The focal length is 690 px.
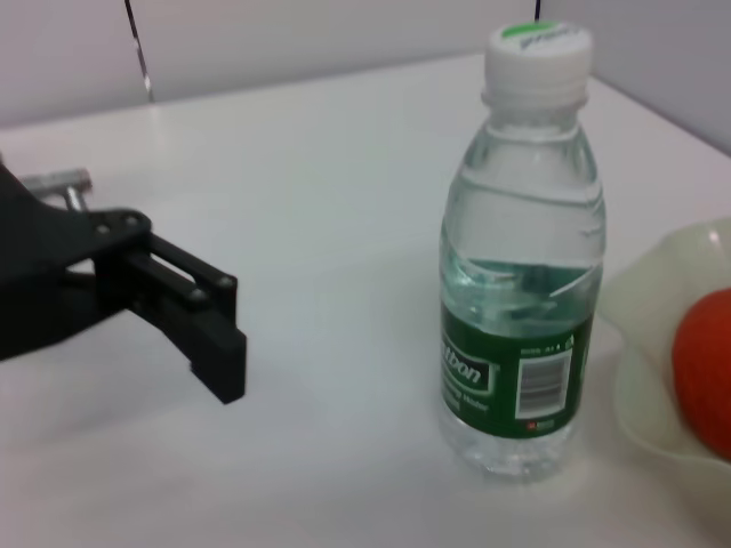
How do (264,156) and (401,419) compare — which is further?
(264,156)

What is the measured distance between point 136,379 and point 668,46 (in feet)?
1.551

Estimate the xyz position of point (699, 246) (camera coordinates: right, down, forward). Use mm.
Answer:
(164, -15, 351)

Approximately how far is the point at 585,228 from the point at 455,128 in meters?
0.388

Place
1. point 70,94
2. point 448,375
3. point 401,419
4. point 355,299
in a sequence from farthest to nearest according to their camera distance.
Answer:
point 70,94
point 355,299
point 401,419
point 448,375

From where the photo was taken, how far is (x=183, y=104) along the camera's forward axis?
2.206 ft

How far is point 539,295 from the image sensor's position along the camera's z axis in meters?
0.235

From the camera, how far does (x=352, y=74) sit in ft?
2.348

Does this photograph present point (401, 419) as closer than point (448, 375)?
No

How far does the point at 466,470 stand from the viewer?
11.56 inches

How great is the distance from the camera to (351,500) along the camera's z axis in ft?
0.941

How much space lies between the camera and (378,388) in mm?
347

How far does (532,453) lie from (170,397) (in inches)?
7.13

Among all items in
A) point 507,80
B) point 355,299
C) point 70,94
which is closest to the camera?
point 507,80

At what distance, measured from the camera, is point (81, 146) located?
0.602 metres

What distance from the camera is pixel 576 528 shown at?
27.1cm

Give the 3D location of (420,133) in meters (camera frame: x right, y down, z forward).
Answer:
(0.041, -0.123, 0.594)

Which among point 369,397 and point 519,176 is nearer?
point 519,176

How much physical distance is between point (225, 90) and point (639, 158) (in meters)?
0.394

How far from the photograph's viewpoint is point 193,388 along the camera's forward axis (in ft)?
1.163

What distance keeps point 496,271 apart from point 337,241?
0.237 metres

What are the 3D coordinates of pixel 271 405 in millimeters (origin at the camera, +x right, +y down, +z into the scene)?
(-50, 64, 341)

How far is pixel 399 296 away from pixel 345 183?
0.149 m
